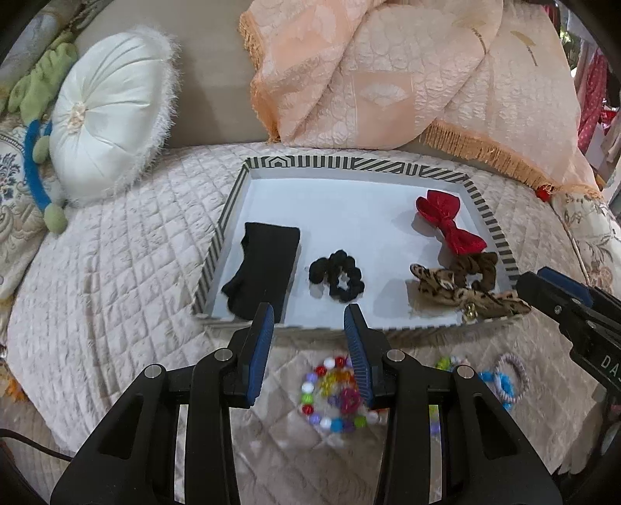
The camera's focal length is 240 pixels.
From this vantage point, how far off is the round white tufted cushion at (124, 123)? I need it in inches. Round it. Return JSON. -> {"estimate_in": 10}
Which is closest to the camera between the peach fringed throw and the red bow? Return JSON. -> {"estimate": "red bow"}
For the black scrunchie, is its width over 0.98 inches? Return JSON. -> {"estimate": true}
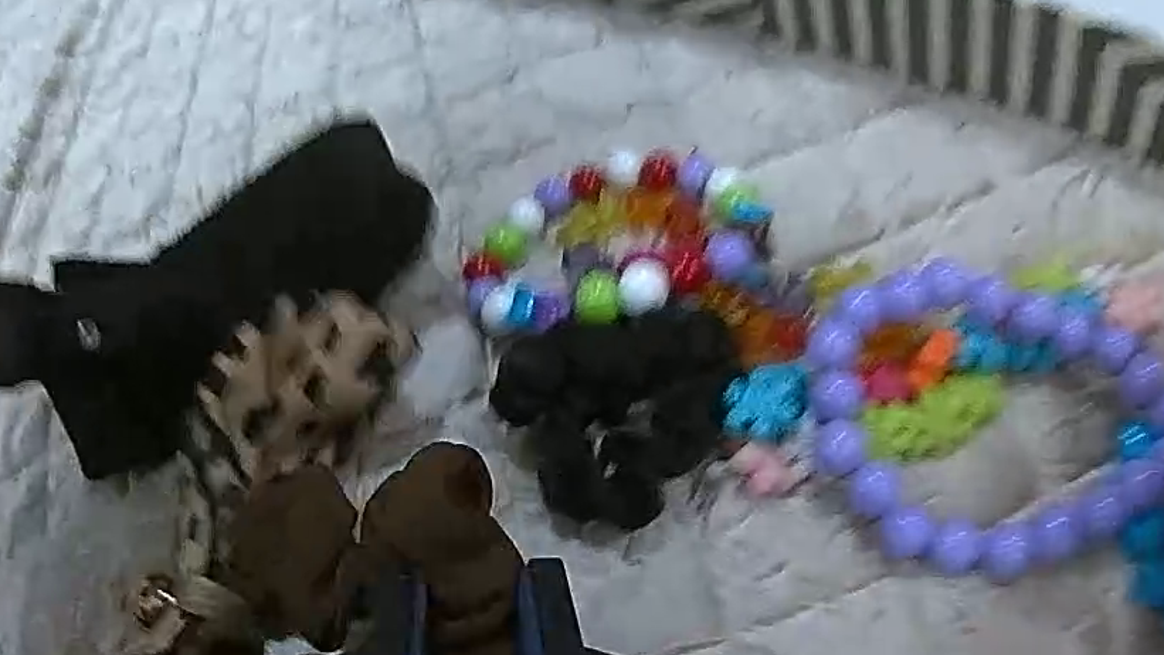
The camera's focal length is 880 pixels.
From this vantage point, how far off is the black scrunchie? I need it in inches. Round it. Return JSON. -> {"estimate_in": 6}
